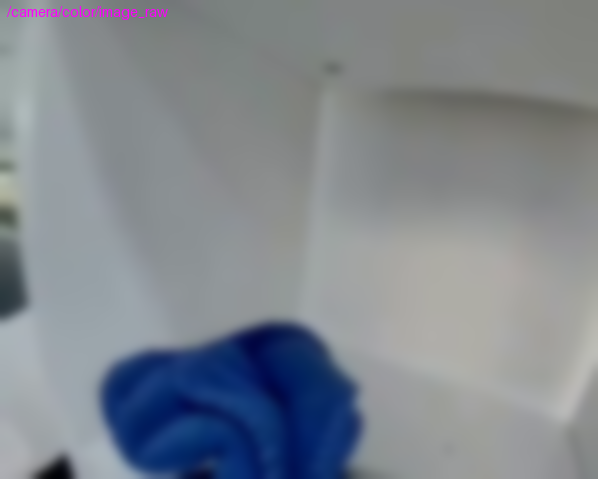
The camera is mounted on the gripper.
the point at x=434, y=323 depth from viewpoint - 253 millimetres.
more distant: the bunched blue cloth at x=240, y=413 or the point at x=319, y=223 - The point at x=319, y=223.
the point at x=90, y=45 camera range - 122 millimetres.
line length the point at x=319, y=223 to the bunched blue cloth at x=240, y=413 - 228 millimetres.
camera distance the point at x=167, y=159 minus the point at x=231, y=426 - 87 millimetres.
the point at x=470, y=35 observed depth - 146 millimetres.
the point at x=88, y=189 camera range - 134 millimetres.
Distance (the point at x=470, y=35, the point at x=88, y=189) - 196 millimetres.
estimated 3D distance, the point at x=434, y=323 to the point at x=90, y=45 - 287 millimetres.
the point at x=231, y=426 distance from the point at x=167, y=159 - 139 millimetres.
